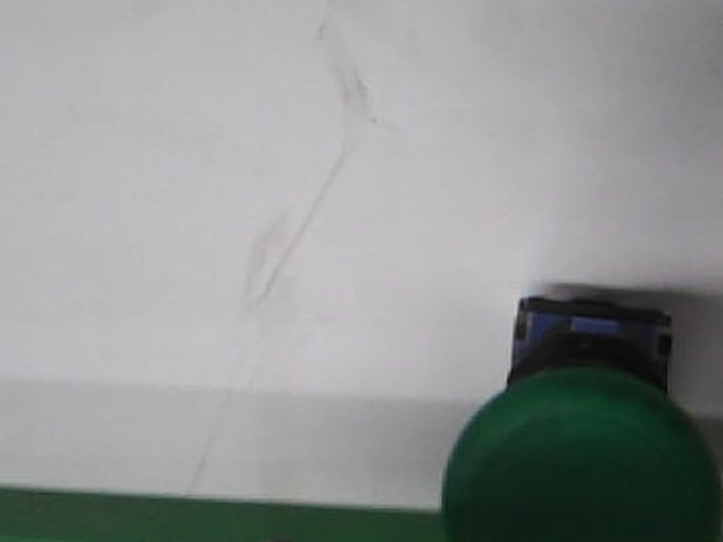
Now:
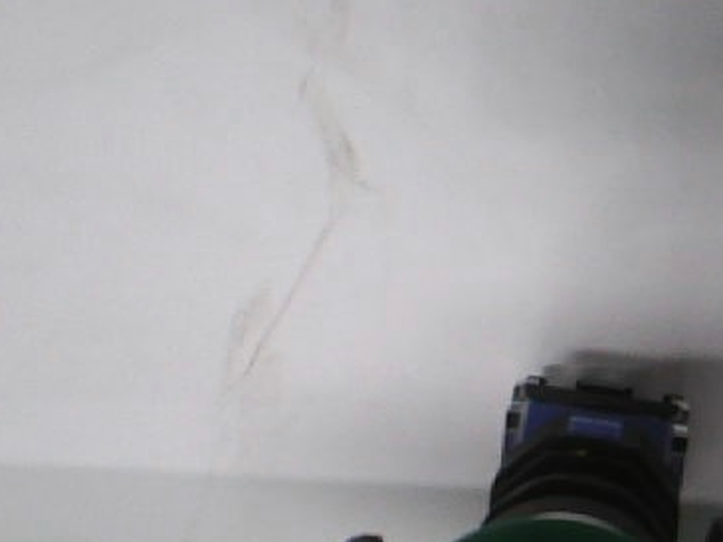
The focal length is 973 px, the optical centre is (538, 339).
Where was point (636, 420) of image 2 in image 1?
[628, 323]
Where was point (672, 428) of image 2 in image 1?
[658, 329]
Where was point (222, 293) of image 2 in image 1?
[244, 222]
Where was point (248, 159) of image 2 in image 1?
[270, 98]
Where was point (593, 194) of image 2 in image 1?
[583, 131]
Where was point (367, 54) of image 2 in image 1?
[380, 2]
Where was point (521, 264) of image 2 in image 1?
[518, 195]
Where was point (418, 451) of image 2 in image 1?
[423, 369]
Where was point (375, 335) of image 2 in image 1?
[384, 261]
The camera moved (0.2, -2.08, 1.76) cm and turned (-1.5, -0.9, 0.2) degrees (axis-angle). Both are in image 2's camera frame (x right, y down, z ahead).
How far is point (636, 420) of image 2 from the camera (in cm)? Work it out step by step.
Match in image 1: (628, 323)
Lens distortion: small
Without the rotation = (628, 323) rotated by (1.5, 0.9, -0.2) degrees = (643, 297)
Disparity in y = 297 - 420 = -123 px
Pixels from centre = 297 - 339 = -42 px
Depth = (focal length * move down - pixels from centre * move ahead) / disparity = (973 * (-2.08) - (-42) * 1.76) / (-123) = (-2023.84 - (-73.92)) / (-123) = -1949.92 / (-123) = 15.9 cm
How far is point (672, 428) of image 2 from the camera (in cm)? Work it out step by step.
Match in image 1: (658, 329)
Lens distortion: small
Without the rotation = (658, 329) rotated by (1.5, 0.9, -0.2) degrees = (674, 303)
Disparity in y = 303 - 428 = -125 px
Pixels from centre = 303 - 339 = -36 px
Depth = (focal length * move down - pixels from centre * move ahead) / disparity = (973 * (-2.08) - (-36) * 1.76) / (-125) = (-2023.84 - (-63.36)) / (-125) = -1960.48 / (-125) = 15.7 cm
